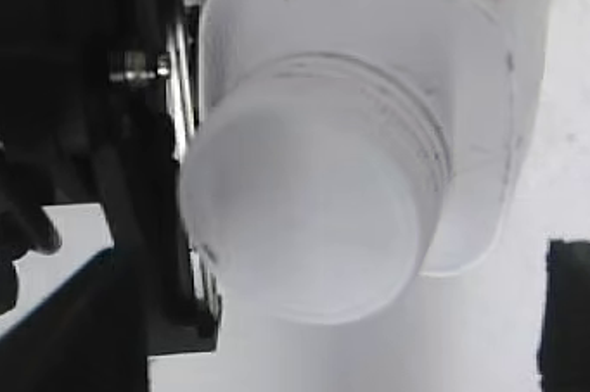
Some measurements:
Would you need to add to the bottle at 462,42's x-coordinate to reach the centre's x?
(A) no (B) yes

A

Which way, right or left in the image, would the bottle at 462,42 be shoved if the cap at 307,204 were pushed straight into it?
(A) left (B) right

B

